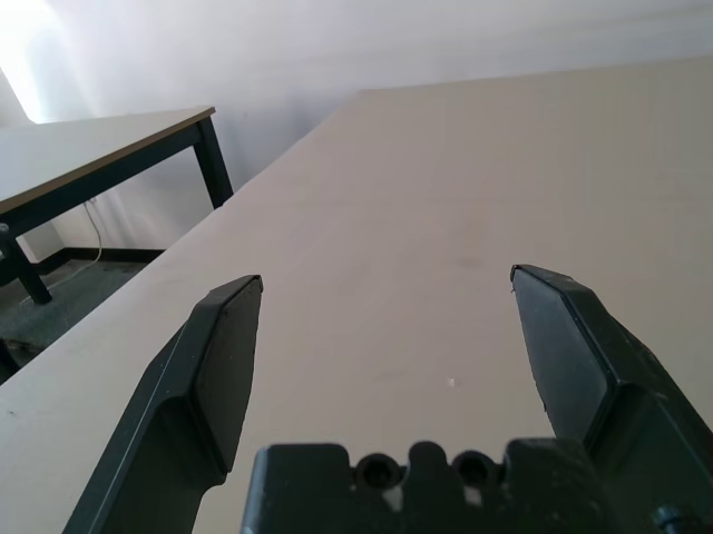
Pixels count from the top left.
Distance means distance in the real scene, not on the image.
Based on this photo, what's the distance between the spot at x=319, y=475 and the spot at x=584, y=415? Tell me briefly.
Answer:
roughly 2.1 inches
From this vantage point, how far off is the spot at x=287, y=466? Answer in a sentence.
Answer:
I'd say 2.4 inches.
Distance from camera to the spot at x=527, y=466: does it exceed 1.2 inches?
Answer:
yes
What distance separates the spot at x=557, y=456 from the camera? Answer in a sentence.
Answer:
I'd say 2.4 inches.
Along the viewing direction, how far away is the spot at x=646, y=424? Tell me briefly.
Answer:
About 2.9 inches.
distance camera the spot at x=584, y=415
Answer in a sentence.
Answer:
The spot at x=584, y=415 sits about 3.3 inches away.
